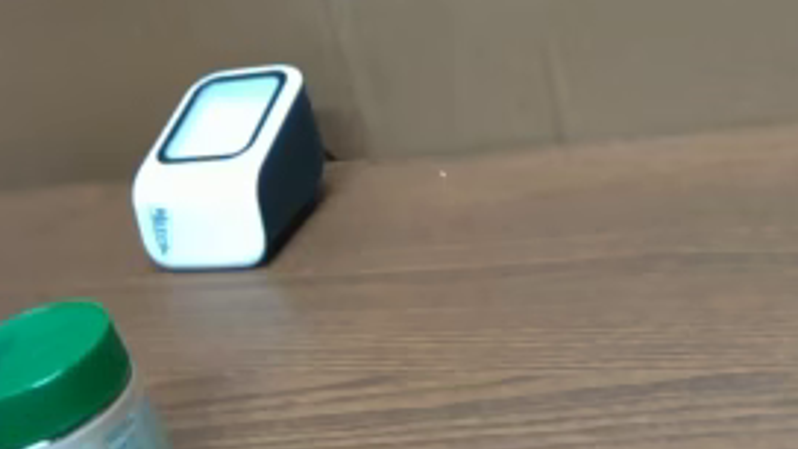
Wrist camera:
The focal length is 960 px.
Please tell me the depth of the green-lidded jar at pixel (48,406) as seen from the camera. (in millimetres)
344 mm.
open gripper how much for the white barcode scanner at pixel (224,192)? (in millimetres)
115 mm.
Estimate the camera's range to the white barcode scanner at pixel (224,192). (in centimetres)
56.1 cm.
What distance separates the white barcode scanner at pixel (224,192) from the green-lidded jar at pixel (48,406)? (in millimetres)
230 mm.
